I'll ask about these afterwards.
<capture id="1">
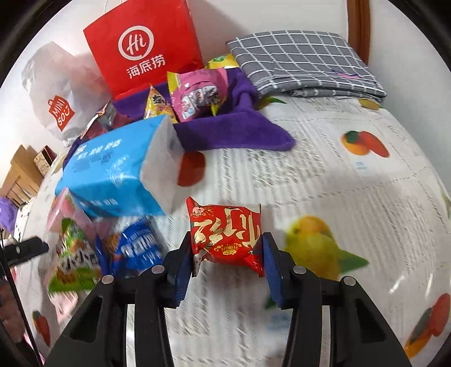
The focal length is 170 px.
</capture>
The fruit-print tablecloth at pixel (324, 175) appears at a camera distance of 15.2 cm.
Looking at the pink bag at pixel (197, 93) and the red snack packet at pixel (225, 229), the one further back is the pink bag.
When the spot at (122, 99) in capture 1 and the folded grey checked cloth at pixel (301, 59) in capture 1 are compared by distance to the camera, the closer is the folded grey checked cloth at pixel (301, 59) in capture 1.
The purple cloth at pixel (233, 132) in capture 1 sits 17.7 cm from the camera.
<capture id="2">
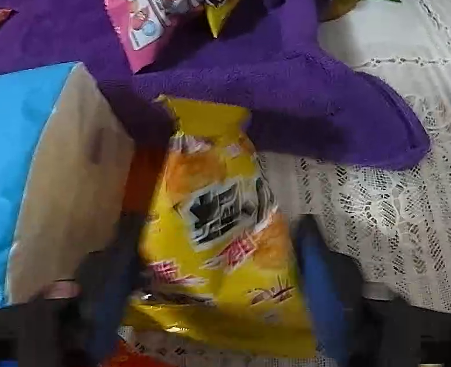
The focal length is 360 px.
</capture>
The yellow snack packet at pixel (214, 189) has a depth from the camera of 9.6 cm.
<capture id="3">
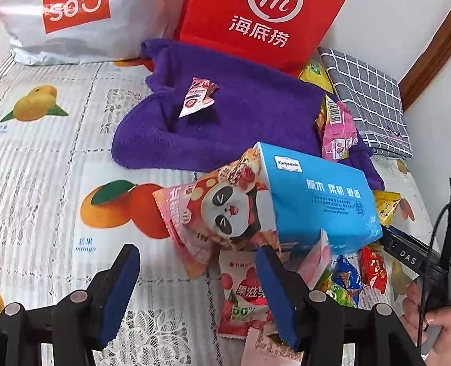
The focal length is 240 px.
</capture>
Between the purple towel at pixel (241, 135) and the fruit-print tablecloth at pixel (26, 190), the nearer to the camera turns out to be the fruit-print tablecloth.
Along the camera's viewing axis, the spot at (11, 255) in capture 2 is 8.5 cm out.
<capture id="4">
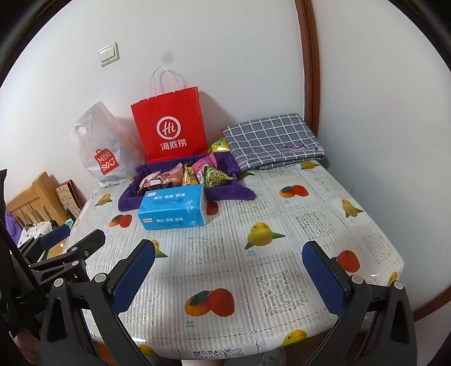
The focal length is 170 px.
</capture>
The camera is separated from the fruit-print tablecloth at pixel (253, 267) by 29.1 cm.
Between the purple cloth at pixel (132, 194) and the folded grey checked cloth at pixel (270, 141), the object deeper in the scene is the folded grey checked cloth.
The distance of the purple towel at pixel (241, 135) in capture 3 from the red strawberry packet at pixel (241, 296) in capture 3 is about 18.8 cm.
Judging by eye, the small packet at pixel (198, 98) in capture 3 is 24.1 cm from the camera.
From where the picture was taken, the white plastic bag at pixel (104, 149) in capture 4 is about 48.5 cm away.
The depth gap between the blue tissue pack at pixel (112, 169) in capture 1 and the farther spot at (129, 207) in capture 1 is 2.4 cm.
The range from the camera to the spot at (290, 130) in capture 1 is 19.7 cm.
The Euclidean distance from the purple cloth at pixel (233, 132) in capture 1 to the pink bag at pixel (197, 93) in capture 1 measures 8.2 cm.
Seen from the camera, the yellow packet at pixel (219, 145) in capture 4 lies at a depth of 62.4 cm.
